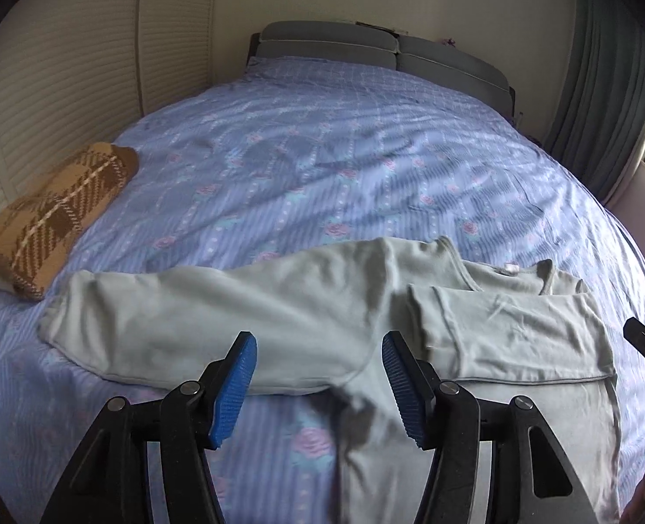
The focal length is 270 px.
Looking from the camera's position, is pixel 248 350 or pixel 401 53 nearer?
pixel 248 350

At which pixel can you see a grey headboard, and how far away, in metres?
(383, 55), 1.307 metres

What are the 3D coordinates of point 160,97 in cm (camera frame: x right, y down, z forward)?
(-97.1, -99.9, 117.5)

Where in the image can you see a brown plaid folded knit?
[51,221]

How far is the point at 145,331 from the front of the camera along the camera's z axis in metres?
0.154

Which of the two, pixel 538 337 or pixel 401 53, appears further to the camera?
pixel 401 53

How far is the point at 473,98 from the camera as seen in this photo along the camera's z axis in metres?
1.210

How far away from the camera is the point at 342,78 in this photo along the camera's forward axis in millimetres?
1033

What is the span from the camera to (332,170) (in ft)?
1.076

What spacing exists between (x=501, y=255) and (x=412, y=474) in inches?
9.59

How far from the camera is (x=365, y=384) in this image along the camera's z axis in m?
0.144

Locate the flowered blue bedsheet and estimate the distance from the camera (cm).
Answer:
(344, 169), 30.1 cm

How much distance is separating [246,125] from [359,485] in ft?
1.720

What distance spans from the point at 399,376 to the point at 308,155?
0.334m

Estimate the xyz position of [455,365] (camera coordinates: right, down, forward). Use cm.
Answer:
(9.4, 7.2, 16.2)

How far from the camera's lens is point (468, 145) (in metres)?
0.517

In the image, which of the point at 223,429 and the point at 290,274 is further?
the point at 290,274

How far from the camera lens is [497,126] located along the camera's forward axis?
1.024m

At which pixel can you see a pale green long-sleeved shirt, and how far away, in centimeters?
(511,388), 15.8 centimeters

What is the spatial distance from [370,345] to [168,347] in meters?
0.136

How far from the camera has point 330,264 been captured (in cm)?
21.9
